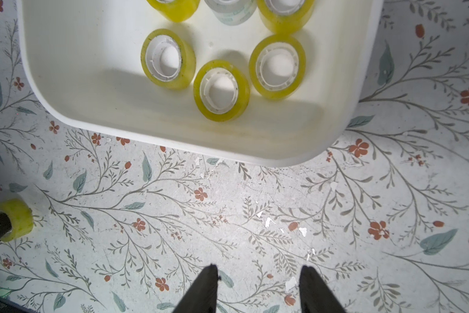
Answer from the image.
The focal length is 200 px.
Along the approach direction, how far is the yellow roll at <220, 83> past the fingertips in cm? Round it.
14 cm
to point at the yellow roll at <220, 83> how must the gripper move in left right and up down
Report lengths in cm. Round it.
left by 4 cm and up by 7 cm
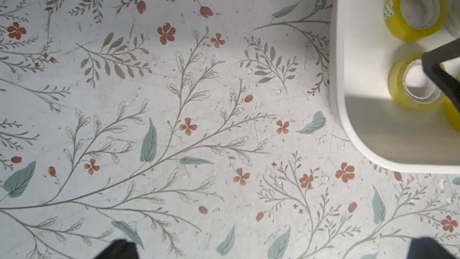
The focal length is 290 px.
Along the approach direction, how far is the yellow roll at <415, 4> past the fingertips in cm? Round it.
20 cm
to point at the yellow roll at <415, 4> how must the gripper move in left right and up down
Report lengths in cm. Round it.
right by 13 cm and up by 4 cm
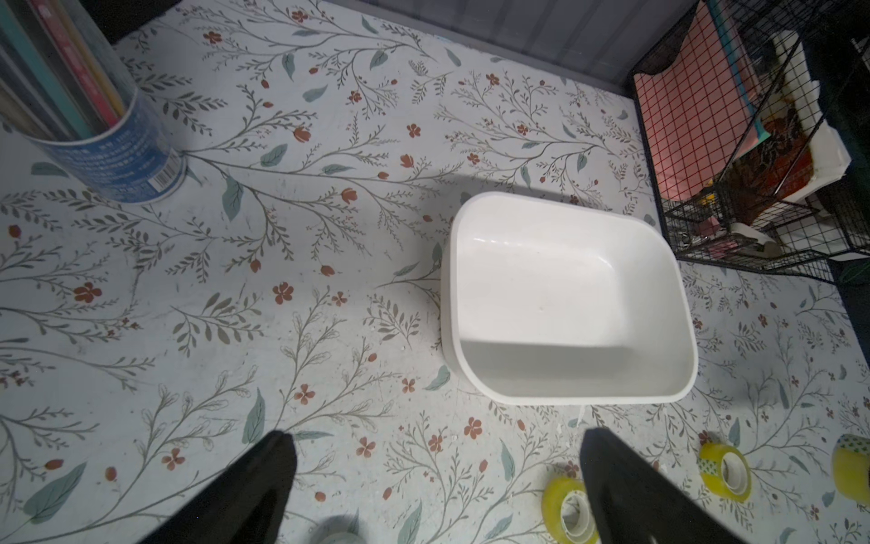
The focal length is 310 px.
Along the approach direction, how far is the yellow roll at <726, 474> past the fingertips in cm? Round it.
14 cm
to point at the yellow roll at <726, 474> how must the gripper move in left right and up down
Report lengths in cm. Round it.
right by 32 cm and down by 25 cm
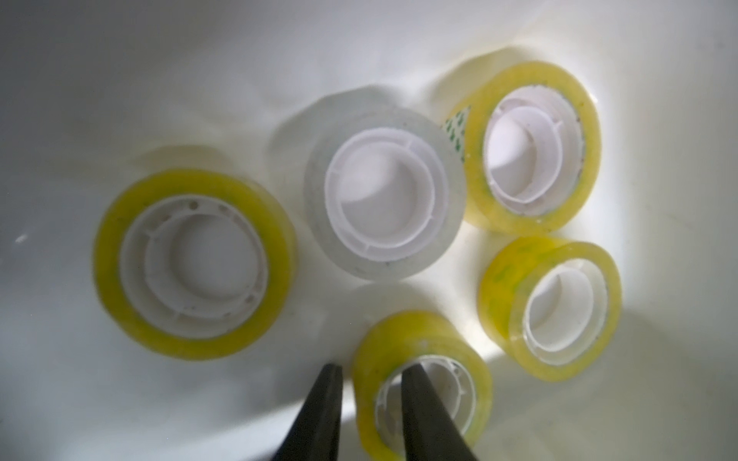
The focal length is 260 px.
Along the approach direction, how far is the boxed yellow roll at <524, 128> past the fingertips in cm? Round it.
3 cm
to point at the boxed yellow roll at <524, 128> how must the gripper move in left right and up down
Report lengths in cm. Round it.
right by 5 cm and up by 8 cm
